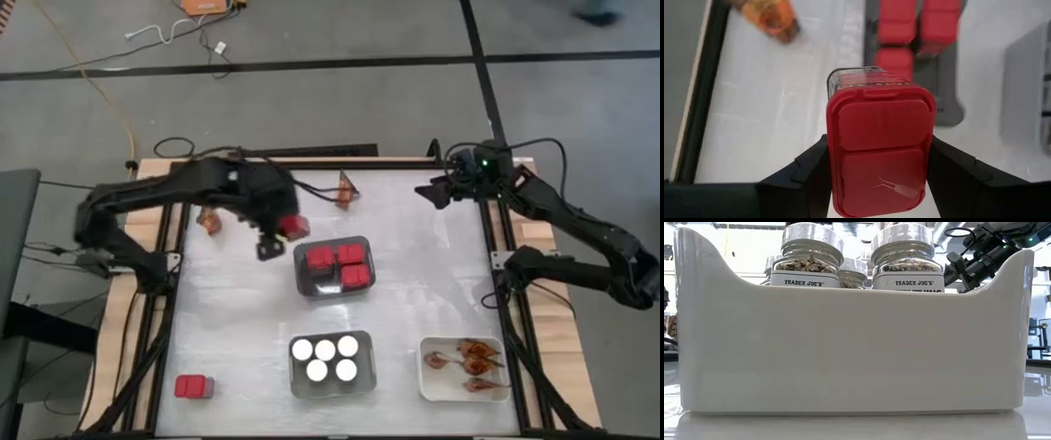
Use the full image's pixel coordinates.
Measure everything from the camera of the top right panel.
Operator: Compute the depth of pixel [951, 88] in camera coordinates. Use cm. Roughly is fine. Leave out the unit.
Robot: 28
Operator: Compute the depth of pixel [745, 78] in camera coordinates. Use cm. Roughly is fine. Leave out the unit.
Robot: 35
Operator: Compute the depth of the red boxy spice container at [880, 150] in camera coordinates. Use cm. Roughly is fine. Leave out the unit.
Robot: 9
Operator: Compute the depth of pixel [1033, 180] in camera coordinates. Use cm. Roughly is fine. Leave out the unit.
Robot: 33
Operator: Compute the depth of pixel [750, 98] in camera coordinates. Use cm. Roughly is fine. Leave out the unit.
Robot: 35
Operator: Compute the depth of pixel [735, 70] in camera coordinates. Use cm. Roughly is fine. Leave out the unit.
Robot: 35
Operator: Give me the range from the camera to pixel [957, 76]. Use cm. Roughly is fine. Leave out the unit.
Robot: 34
Operator: Guess how far pixel [888, 185] is from the lens. Use cm. Roughly is fine. Leave out the unit.
Robot: 9
